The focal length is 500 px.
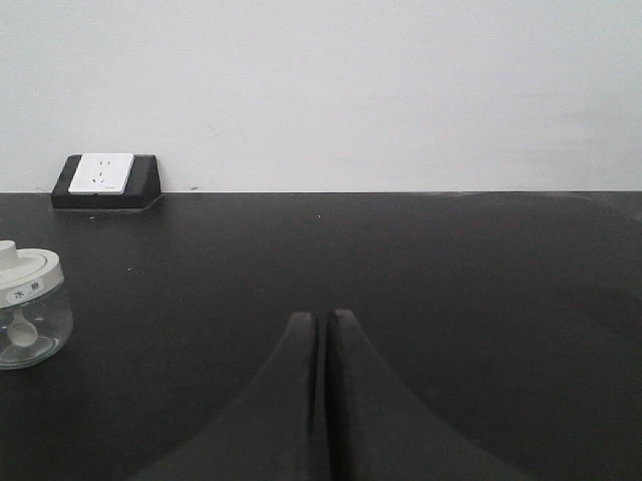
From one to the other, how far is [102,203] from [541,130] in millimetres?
730

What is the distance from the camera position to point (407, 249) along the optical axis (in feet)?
2.11

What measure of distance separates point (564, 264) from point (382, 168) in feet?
1.16

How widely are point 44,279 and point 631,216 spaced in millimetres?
784

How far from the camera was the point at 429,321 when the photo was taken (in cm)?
48.1

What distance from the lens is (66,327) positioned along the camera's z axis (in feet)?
1.41

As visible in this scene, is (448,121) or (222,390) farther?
(448,121)

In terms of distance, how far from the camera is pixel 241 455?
0.06 metres

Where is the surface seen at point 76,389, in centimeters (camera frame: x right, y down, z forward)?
(-18.9, 13.0, 38.9)

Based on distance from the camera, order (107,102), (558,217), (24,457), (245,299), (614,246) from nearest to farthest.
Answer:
(24,457)
(245,299)
(614,246)
(558,217)
(107,102)

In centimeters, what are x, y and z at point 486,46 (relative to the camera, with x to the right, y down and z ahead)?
(26.5, -28.1, 79.1)

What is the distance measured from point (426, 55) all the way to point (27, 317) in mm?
664

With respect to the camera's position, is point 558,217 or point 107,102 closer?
point 558,217

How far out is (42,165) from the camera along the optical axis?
0.86 metres

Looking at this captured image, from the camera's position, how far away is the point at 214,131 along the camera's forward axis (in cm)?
84.0

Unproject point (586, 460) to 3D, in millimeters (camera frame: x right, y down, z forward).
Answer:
(173, 154, 322)

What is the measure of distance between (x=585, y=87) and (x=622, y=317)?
0.47 m

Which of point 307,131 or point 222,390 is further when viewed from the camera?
point 307,131

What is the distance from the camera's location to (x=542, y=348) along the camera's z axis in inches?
17.31

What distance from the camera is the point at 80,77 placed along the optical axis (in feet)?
2.65

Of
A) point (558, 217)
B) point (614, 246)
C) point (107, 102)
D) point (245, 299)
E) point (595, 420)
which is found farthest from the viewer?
point (107, 102)

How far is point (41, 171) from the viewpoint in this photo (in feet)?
2.85

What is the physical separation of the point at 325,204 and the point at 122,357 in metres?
0.45
